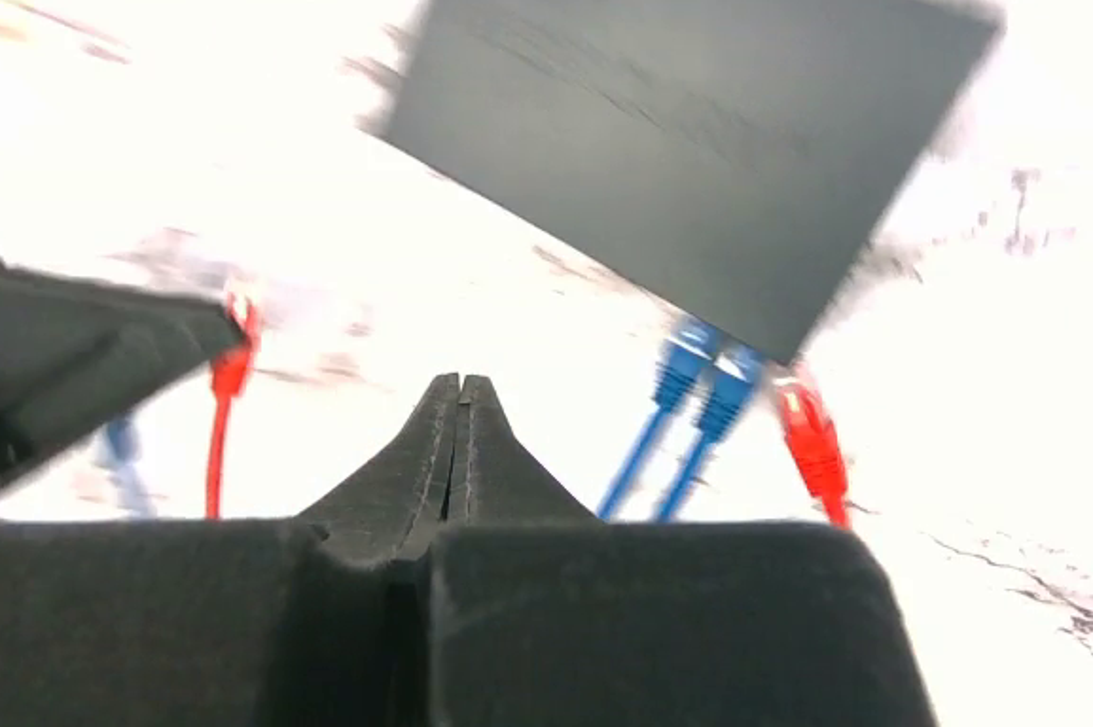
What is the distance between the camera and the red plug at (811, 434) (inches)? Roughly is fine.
9
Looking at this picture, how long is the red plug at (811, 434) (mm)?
49
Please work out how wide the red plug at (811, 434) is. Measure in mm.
14
